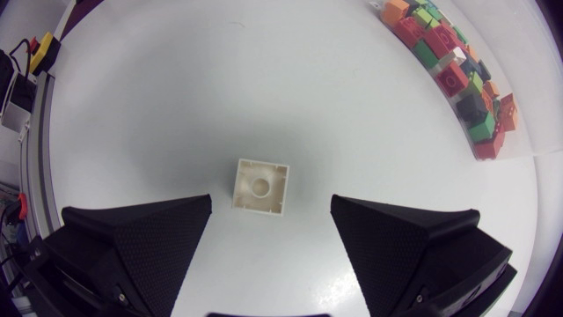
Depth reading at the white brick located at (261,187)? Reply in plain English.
The white brick located at (261,187) has a depth from the camera of 12.3 cm.
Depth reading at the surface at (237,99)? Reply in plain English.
The surface at (237,99) has a depth from the camera of 15.6 cm.
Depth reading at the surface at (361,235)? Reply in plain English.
The surface at (361,235) has a depth from the camera of 7.8 cm.
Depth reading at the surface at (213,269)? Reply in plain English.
The surface at (213,269) has a depth from the camera of 12.6 cm.
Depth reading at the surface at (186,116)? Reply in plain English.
The surface at (186,116) has a depth from the camera of 15.3 cm.
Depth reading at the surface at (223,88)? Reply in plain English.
The surface at (223,88) has a depth from the camera of 15.9 cm.
